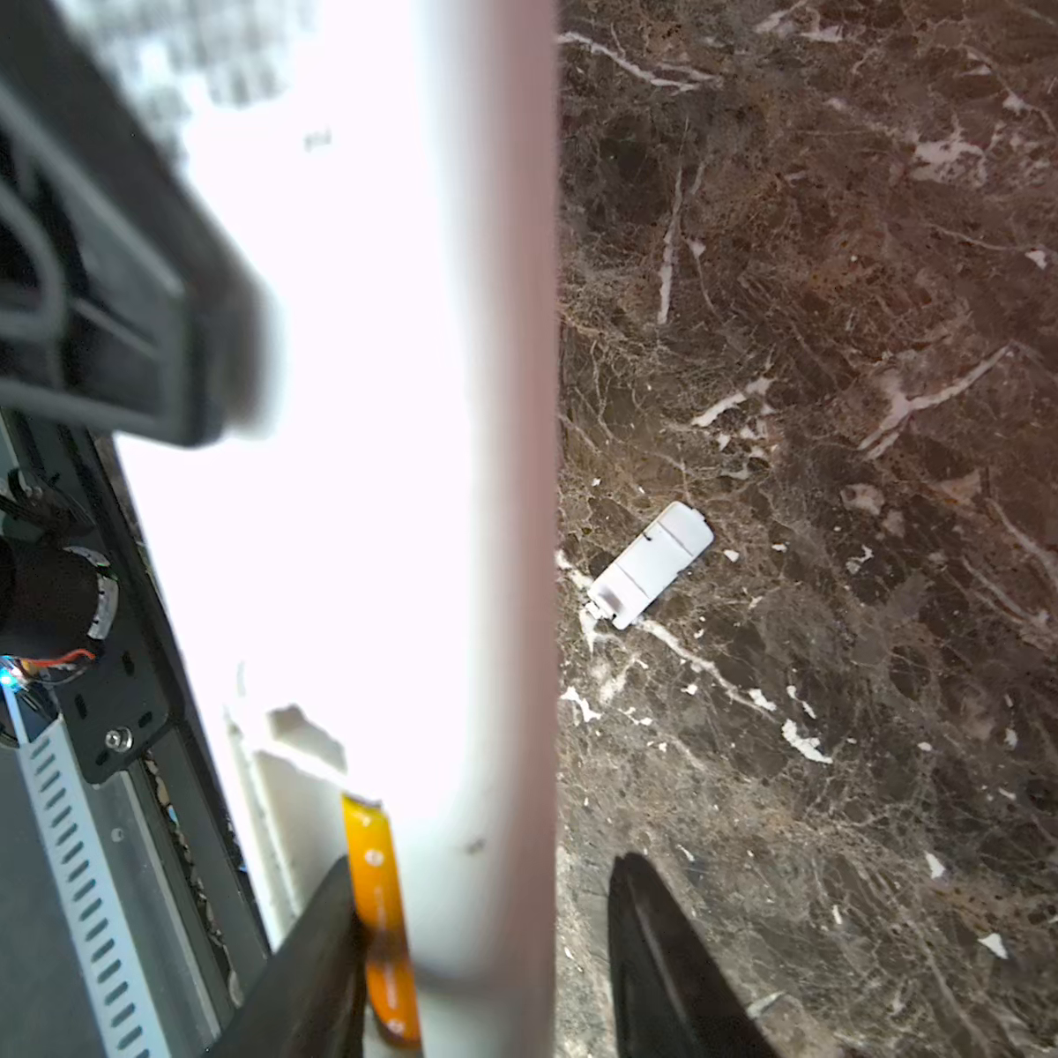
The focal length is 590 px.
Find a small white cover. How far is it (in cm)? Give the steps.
Position in the image: (653, 563)
Edges: (599, 618), (699, 512)
Size in the image = √((699 − 599)² + (618 − 512)²) = 146 px
True size ≈ 6.5 cm
Depth = focal length × true size / size in the image = 590 × 6.5 / 146 = 26.3 cm
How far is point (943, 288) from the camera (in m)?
0.265
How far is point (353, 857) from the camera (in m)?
0.074
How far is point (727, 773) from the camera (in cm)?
25.5
